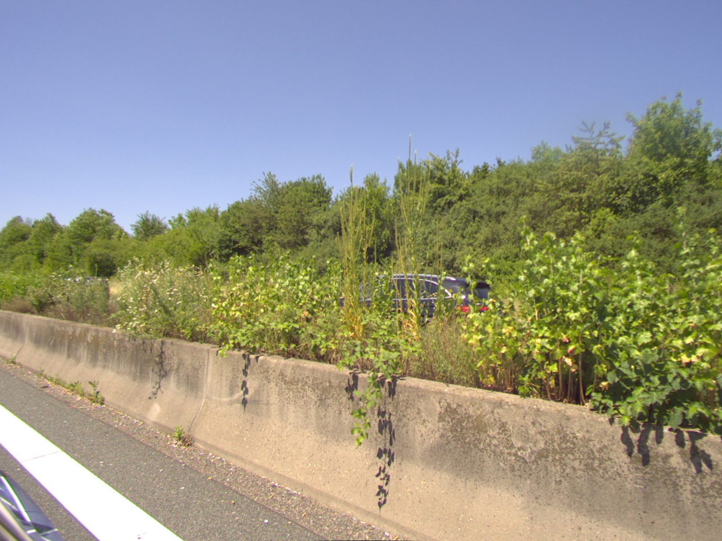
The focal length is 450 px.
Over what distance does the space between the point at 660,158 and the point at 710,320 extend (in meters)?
27.6

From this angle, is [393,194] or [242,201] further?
[242,201]

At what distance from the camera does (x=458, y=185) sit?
33.3m

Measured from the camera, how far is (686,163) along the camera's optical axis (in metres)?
24.0

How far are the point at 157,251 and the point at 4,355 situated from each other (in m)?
54.9

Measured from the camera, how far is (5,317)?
8.87m

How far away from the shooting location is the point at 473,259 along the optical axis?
2689 mm

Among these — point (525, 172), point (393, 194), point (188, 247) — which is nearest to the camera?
point (525, 172)

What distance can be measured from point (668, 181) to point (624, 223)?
10.6 feet

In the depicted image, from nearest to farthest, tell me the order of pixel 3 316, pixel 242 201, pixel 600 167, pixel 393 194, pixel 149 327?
pixel 149 327 < pixel 3 316 < pixel 600 167 < pixel 393 194 < pixel 242 201

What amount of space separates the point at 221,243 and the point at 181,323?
43.0 metres

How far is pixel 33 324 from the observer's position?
777 centimetres

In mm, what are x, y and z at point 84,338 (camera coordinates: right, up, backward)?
(-3696, -881, -6085)

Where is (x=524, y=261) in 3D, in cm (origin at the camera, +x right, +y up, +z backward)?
(902, 46, -2465)

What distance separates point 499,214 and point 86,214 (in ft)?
253

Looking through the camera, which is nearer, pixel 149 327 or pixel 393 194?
pixel 149 327

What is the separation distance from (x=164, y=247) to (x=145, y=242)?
1691 cm

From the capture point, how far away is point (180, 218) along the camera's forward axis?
64.9 m

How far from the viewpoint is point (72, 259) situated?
76.6 metres

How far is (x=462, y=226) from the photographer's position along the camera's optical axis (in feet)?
96.3

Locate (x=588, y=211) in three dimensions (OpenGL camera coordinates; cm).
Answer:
(1362, 341, -2668)

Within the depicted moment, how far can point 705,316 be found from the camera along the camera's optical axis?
2015 millimetres

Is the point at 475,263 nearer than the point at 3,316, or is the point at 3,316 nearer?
the point at 475,263
